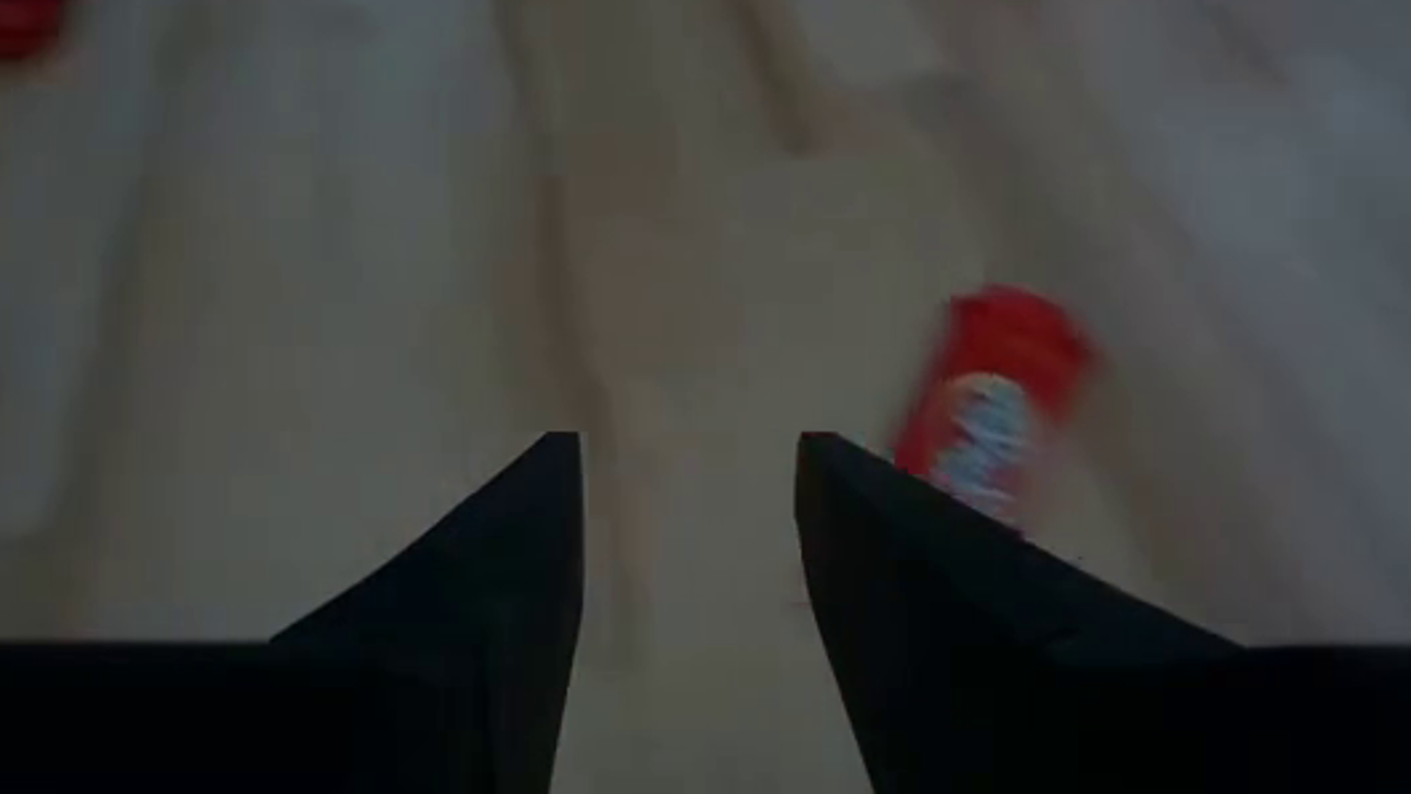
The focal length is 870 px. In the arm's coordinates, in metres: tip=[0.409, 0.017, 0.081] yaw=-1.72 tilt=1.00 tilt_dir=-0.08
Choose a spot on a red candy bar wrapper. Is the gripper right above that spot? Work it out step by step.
Red candy bar wrapper: at (1010, 369)
Where the gripper would land: (715, 663)
Error right in the picture ≈ 0.074 m
Error up in the picture ≈ 0.062 m
Picture right, in the arm's axes = (cos(yaw), sin(yaw)) = (cos(-1.72), sin(-1.72)) = (-0.149, -0.989)
Picture up, in the arm's axes = (-sin(yaw), cos(yaw)) = (0.989, -0.149)
Move = error right × picture right + error up × picture up = 0.074 × (-0.149, -0.989) + 0.062 × (0.989, -0.149) = (0.050, -0.082) m
New position = tip + move = (0.409, 0.017) + (0.050, -0.082) = (0.459, -0.065) m
Distance to move = √(0.050² + (-0.082)²) = 0.096 m
Lined up (within 0.02 m)? 0.096 ≥ 0.02, so no
